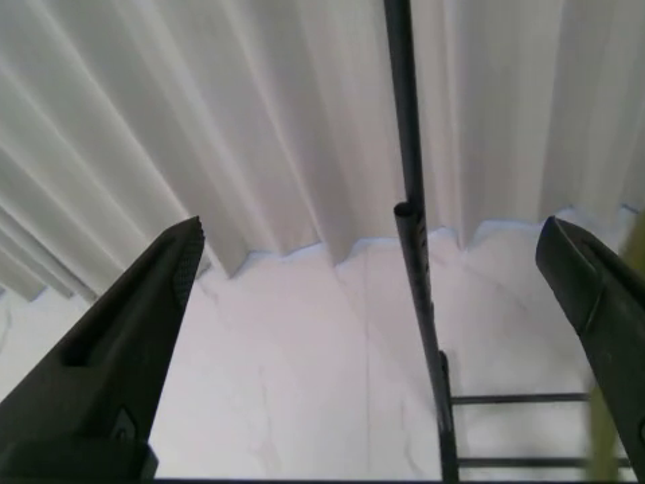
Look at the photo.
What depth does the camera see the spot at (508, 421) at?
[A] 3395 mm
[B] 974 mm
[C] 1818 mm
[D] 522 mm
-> B
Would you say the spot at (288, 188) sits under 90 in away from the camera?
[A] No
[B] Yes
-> B
